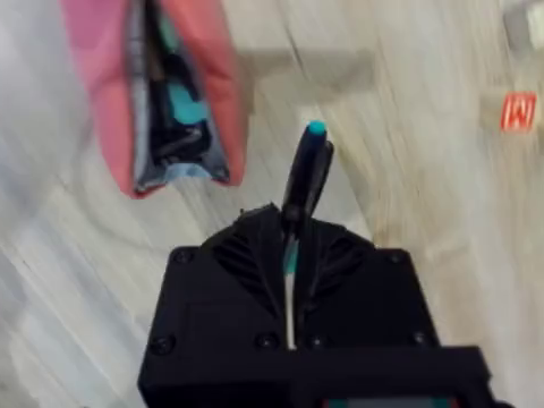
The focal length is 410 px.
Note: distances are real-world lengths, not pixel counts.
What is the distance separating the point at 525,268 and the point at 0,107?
499mm

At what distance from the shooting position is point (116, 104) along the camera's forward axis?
23.9 cm

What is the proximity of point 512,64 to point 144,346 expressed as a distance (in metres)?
0.416

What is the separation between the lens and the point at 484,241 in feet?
1.344

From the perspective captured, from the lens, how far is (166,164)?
0.983ft

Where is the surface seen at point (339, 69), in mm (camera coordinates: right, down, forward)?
(54, -108, 331)

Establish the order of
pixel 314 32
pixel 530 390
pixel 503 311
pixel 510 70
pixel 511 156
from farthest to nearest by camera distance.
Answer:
pixel 530 390 > pixel 503 311 > pixel 511 156 > pixel 510 70 > pixel 314 32

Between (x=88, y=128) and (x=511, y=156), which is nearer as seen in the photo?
(x=88, y=128)

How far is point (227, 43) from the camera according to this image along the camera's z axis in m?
0.242

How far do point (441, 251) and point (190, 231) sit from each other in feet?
0.796

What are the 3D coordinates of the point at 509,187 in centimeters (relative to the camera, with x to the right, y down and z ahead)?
(23.0, -1.6, 39.2)

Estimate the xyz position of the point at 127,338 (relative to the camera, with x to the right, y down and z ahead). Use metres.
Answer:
(-0.131, 0.123, 0.386)

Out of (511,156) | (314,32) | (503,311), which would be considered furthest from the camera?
(503,311)

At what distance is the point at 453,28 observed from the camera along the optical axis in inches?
13.13

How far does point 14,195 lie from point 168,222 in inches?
4.59

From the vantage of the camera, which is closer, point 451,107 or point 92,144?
point 92,144

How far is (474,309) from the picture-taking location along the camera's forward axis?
438 millimetres

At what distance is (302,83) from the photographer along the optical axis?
0.330 metres

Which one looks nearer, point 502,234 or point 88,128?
point 88,128

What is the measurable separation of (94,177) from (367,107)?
0.228 metres

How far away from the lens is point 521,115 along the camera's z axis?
1.101 feet

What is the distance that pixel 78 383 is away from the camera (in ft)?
1.298

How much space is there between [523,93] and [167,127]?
0.934 feet
